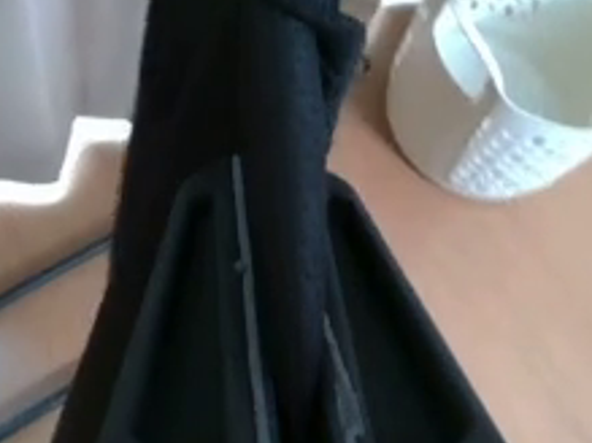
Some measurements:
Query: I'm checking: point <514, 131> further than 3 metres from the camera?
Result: No
